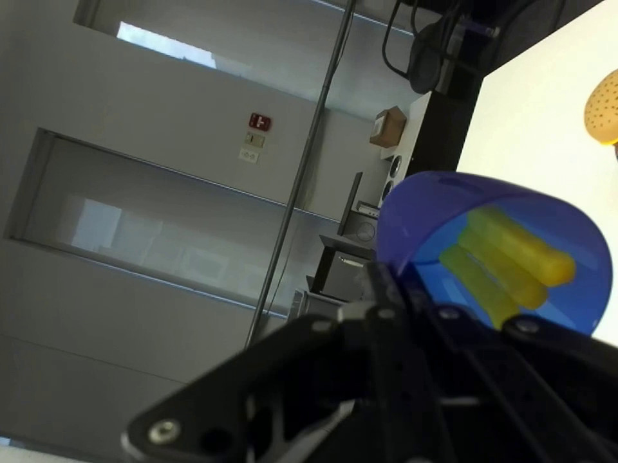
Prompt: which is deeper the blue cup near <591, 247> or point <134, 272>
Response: Point <134, 272>.

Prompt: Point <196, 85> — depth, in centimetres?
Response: About 276.3 centimetres.

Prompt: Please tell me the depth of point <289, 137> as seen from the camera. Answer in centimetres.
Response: About 280.2 centimetres.

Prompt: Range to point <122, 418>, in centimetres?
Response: About 276.3 centimetres.

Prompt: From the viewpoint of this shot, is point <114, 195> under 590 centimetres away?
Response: Yes.

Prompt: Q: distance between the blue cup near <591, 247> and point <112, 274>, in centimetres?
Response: About 289.4 centimetres.

